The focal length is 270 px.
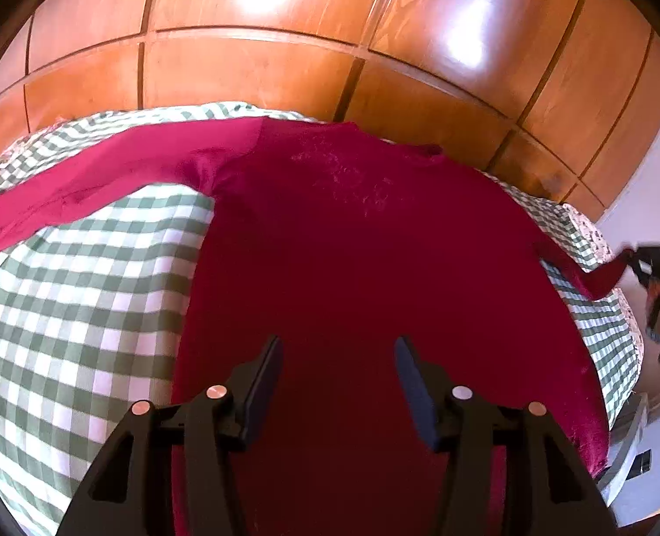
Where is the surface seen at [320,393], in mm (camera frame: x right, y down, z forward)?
(-5, 68, 135)

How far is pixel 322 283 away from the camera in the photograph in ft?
0.582

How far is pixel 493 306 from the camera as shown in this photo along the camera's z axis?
21.4 cm

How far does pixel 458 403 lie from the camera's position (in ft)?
0.220

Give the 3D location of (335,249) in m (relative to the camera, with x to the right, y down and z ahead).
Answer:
(0.004, -0.014, 0.198)

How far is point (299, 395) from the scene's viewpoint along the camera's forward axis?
131mm

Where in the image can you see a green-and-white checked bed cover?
(76,289)

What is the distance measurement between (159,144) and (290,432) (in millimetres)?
277

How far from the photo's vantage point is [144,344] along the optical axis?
0.414 feet

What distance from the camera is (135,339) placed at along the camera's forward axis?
0.126 meters

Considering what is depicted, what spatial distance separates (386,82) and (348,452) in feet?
1.695

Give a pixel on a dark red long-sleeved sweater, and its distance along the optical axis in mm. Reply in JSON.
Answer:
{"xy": [359, 254], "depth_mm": 202}

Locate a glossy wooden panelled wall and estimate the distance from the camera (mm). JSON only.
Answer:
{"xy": [293, 62], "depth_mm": 353}

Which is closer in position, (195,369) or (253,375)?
(253,375)

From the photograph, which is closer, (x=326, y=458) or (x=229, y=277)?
(x=326, y=458)

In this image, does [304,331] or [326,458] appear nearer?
[326,458]

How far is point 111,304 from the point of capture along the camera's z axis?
13.5 cm

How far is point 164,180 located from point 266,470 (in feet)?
0.689

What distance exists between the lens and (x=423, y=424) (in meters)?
0.073

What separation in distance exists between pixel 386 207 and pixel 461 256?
0.087 metres
